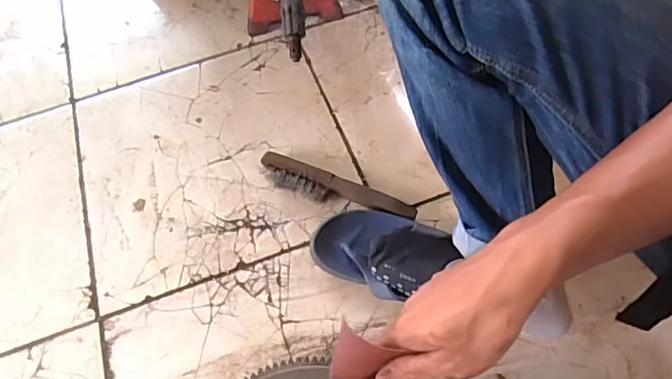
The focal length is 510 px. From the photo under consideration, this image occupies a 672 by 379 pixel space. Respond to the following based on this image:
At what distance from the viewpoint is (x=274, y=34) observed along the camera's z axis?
89.6 centimetres

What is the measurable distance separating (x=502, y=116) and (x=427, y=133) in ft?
0.25

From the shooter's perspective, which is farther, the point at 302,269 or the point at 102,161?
the point at 102,161

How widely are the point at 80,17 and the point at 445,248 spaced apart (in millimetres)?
789

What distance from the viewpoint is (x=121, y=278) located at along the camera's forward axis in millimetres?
690

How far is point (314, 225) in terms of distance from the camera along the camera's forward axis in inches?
28.17

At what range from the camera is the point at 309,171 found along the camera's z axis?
0.73 meters

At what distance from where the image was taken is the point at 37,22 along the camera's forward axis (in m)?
0.94

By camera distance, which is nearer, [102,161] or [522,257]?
[522,257]

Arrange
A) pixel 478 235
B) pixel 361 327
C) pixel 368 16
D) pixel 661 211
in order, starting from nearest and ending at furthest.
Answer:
pixel 661 211 → pixel 478 235 → pixel 361 327 → pixel 368 16

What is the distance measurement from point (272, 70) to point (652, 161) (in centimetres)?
66.7

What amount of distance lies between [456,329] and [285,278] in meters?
0.40

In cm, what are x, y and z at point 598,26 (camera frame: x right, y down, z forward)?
(17.5, -10.8, 33.6)

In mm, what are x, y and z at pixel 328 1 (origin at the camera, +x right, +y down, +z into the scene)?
(-13, -331, 888)

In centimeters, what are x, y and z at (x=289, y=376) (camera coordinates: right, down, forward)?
(-5.2, 21.0, 56.9)

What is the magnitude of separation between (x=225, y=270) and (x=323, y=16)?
49.3 cm

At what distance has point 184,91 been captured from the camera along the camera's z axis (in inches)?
33.38

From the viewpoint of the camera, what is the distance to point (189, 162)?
0.78 meters

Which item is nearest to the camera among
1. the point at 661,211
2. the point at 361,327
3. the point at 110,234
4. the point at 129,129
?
the point at 661,211

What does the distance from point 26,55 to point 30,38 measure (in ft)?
0.14

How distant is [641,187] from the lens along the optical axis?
0.30 metres

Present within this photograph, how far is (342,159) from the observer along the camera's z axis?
0.77 meters
